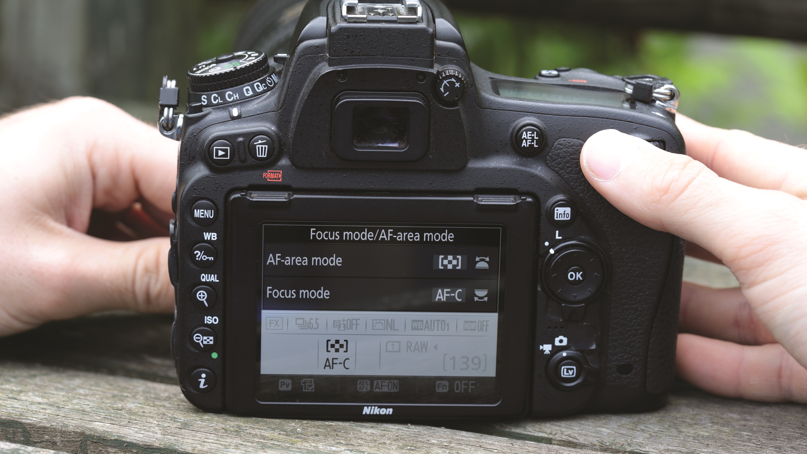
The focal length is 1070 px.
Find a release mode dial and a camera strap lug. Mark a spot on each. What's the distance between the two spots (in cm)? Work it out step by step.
Release mode dial: pixel (228, 71), depth ~ 29.5 cm
Camera strap lug: pixel (169, 110), depth ~ 30.1 cm
Offset across the image ~ 2.0 cm
Depth offset = 30.1 - 29.5 = 0.6 cm
Total distance = sqrt(offset across the image**2 + depth offset**2) = sqrt(2.0**2 + 0.6**2) = 2.1 cm
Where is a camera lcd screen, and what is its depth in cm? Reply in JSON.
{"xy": [378, 314], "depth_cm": 29.9}
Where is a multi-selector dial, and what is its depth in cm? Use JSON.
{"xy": [574, 273], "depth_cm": 29.9}
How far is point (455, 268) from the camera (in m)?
0.299
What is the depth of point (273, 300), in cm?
29.8
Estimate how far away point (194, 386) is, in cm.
30.1
